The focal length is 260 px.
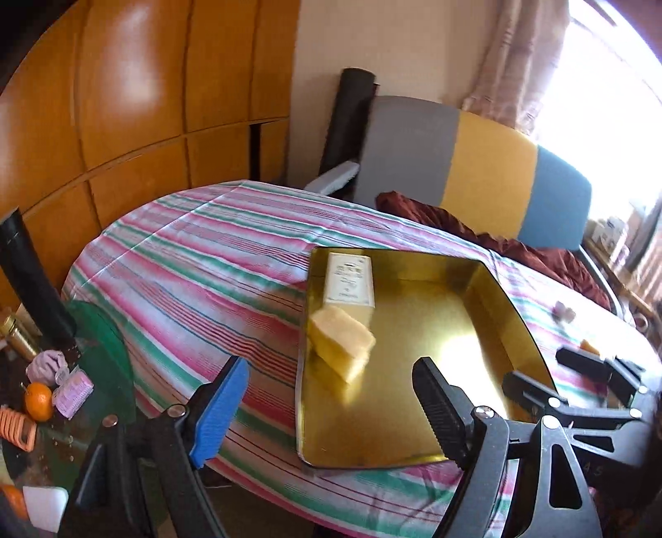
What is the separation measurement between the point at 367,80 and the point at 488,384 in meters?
1.26

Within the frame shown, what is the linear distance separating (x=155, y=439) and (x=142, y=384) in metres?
0.23

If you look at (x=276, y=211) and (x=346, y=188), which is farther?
(x=346, y=188)

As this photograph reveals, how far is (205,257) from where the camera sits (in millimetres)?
391

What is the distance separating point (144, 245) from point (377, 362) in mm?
479

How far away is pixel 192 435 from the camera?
6.2 centimetres

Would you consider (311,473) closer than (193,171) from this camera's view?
Yes

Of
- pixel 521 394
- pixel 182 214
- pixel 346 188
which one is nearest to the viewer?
pixel 521 394

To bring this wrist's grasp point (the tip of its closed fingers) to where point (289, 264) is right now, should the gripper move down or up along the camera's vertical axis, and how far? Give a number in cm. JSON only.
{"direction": "up", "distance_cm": 7.3}

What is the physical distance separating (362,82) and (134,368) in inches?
51.19

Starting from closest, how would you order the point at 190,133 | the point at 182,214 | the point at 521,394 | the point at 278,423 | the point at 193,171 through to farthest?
the point at 521,394 → the point at 278,423 → the point at 182,214 → the point at 190,133 → the point at 193,171

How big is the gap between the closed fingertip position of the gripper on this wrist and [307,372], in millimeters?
132

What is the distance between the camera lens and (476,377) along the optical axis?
0.832 feet

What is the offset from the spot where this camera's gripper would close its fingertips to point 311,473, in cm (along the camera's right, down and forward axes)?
(-1.4, 12.2, 4.4)

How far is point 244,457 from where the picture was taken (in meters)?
0.18

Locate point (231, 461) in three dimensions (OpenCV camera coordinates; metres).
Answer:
(-0.086, 0.152, 0.173)

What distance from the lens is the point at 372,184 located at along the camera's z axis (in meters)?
1.01

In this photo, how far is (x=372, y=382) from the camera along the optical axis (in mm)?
247

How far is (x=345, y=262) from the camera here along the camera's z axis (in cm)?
31.7

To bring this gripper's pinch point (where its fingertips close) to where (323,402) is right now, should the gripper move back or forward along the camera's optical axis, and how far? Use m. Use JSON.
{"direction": "forward", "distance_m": 0.095}

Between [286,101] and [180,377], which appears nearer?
[180,377]

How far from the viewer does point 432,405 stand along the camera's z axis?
8.7 cm

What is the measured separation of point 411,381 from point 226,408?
0.21 metres

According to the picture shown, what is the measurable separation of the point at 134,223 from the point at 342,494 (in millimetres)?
672

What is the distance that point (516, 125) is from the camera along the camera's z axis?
0.72 meters

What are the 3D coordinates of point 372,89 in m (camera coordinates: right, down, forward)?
(0.204, -0.943, 0.914)

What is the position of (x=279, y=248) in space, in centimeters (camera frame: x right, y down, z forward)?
(-8.3, -6.8, 42.0)
